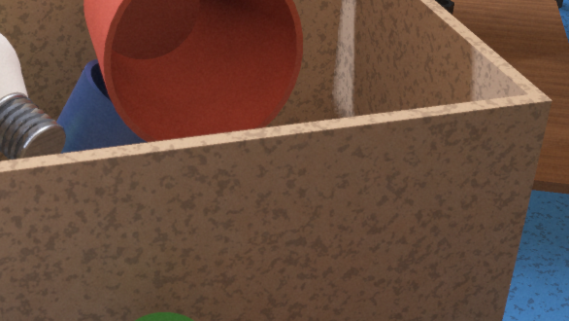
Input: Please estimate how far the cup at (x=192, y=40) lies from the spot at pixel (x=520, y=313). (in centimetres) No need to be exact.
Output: 23 cm.
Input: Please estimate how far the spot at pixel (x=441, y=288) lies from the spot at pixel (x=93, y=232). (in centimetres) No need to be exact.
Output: 16 cm.
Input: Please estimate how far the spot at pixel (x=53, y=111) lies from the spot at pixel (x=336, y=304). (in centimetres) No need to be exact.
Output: 21 cm.
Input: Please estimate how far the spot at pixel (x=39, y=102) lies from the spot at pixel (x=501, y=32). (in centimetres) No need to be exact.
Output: 45 cm.
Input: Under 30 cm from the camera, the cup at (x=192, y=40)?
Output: No.
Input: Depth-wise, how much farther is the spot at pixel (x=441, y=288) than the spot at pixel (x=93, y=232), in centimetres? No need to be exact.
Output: 8 cm.
